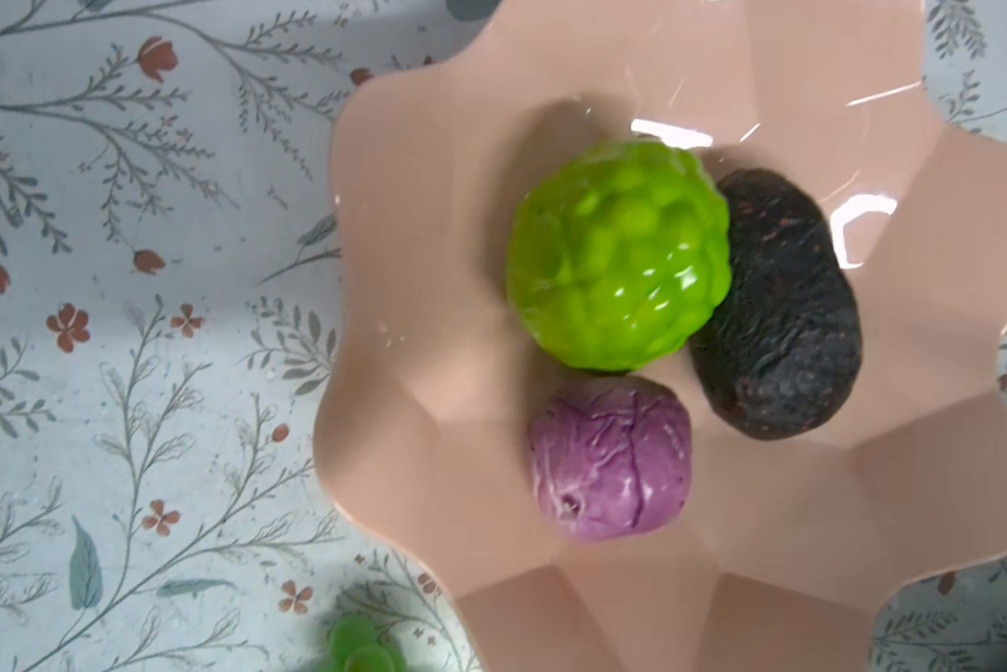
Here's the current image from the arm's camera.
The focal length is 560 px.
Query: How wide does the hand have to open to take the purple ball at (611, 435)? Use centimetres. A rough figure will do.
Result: 5 cm.
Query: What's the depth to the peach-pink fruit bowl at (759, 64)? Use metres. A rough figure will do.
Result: 0.20 m.
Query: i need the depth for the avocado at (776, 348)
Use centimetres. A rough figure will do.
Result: 18 cm.
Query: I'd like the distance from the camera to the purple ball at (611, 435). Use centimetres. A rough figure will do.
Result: 17 cm.
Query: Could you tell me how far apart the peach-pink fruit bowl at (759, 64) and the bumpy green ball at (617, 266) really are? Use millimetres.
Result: 104 mm.
